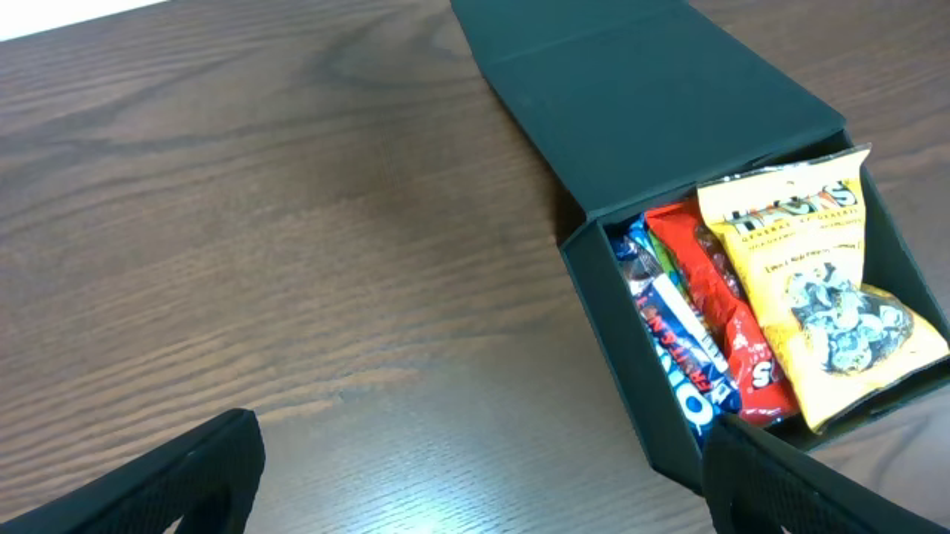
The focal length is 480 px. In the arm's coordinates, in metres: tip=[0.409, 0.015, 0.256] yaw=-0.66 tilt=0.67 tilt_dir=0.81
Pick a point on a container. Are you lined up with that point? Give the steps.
Container: pixel (624, 341)
Going straight down, the gripper lands at: (446, 388)
Gap right in the picture ≈ 0.120 m
Gap up in the picture ≈ 0.033 m
Picture right, in the arm's axes = (cos(yaw), sin(yaw)) = (cos(-0.66), sin(-0.66)) = (0.790, -0.613)
Picture up, in the arm's axes = (-sin(yaw), cos(yaw)) = (0.613, 0.790)
Move = gap right · picture right + gap up · picture up = 0.120 · (0.790, -0.613) + 0.033 · (0.613, 0.790) = (0.115, -0.047) m
New position = tip + move = (0.409, 0.015) + (0.115, -0.047) = (0.524, -0.032) m
Distance to move = √(0.115² + (-0.047)²) = 0.124 m
Lined up (within 0.02 m)? 0.124 ≥ 0.02, so no
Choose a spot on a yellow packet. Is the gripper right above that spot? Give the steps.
Yellow packet: pixel (817, 282)
Going straight down, the gripper lands at: (446, 388)
Gap right in the picture ≈ 0.241 m
Gap up in the picture ≈ 0.071 m
Picture right, in the arm's axes = (cos(yaw), sin(yaw)) = (cos(-0.66), sin(-0.66)) = (0.790, -0.613)
Picture up, in the arm's axes = (-sin(yaw), cos(yaw)) = (0.613, 0.790)
Move = gap right · picture right + gap up · picture up = 0.241 · (0.790, -0.613) + 0.071 · (0.613, 0.790) = (0.234, -0.092) m
New position = tip + move = (0.409, 0.015) + (0.234, -0.092) = (0.643, -0.077) m
Distance to move = √(0.234² + (-0.092)²) = 0.251 m
Lined up (within 0.02 m)? 0.251 ≥ 0.02, so no
